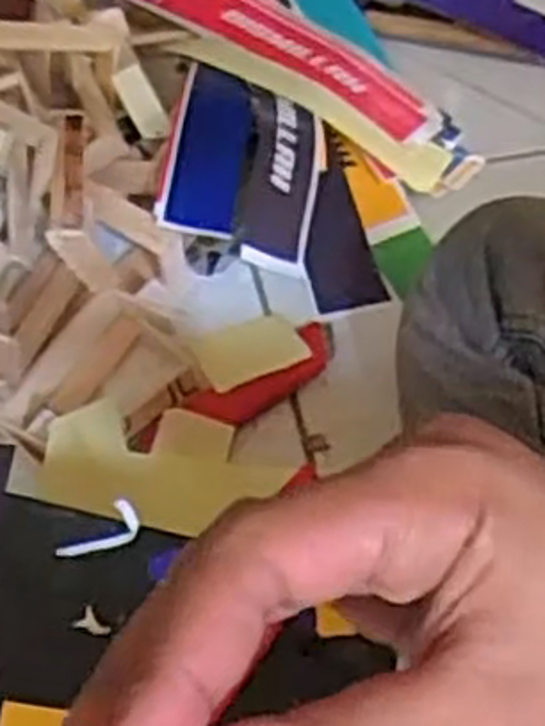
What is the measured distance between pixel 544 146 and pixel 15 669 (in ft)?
1.68

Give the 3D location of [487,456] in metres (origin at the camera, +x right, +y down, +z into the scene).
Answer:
(0.039, 0.017, 0.219)

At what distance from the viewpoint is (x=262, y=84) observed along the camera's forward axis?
29.52 inches

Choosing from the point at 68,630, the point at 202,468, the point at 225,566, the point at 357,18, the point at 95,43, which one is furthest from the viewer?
the point at 357,18

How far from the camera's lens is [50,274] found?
2.265ft

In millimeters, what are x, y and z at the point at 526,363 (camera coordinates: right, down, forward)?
(115, 1, 550)

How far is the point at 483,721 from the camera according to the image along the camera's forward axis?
20.6 centimetres

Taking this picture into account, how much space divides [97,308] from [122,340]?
0.075 feet

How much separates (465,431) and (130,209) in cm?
47.9

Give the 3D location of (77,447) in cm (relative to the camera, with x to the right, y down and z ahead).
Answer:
(-9.8, 4.3, 60.0)

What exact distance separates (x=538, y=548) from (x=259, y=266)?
0.48 m

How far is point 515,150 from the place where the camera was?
78.8 centimetres

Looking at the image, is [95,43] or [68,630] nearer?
[68,630]

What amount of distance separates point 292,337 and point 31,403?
6.01 inches

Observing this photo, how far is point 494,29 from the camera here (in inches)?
32.49

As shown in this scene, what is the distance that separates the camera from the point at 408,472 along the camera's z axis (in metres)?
0.21

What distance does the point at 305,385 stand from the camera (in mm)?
671

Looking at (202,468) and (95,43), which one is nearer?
(202,468)

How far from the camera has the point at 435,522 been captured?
0.698ft

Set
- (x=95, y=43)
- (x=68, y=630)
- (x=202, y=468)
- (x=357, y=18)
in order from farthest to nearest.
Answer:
(x=357, y=18), (x=95, y=43), (x=202, y=468), (x=68, y=630)

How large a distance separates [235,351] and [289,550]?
1.566 ft

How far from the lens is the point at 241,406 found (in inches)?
25.75
